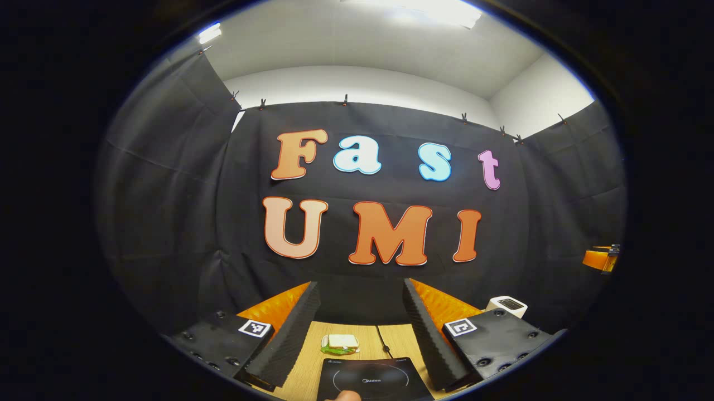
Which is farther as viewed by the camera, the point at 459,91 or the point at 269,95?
the point at 459,91

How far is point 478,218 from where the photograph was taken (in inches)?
28.50

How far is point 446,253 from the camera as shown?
70.3 centimetres

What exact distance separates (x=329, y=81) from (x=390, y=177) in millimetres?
1681

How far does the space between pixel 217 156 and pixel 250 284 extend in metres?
0.81

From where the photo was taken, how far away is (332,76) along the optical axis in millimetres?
1543

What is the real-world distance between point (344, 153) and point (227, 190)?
646 mm

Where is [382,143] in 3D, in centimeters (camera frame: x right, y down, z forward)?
(13.7, -34.4, 86.1)

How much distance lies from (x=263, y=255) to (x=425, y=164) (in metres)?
0.94

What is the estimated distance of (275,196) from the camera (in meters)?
0.80

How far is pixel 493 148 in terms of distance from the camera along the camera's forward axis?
2.728ft

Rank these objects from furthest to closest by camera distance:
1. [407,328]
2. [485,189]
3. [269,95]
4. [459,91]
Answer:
[459,91] → [269,95] → [485,189] → [407,328]

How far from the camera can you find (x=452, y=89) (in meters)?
1.76

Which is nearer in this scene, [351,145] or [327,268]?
[327,268]

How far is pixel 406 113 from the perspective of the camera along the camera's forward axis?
3.053ft

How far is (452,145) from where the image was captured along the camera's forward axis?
0.85 metres

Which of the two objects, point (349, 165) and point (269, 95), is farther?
point (269, 95)

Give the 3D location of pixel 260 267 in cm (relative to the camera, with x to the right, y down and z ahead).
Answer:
(-47.1, 36.0, 73.0)

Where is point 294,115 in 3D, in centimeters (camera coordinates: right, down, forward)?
(-39.5, -63.3, 95.9)

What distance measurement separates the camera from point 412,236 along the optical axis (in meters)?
0.73

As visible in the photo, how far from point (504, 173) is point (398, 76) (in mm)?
1981

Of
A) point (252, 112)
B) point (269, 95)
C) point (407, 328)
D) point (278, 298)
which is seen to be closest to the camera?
point (278, 298)

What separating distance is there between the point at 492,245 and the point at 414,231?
0.45 meters
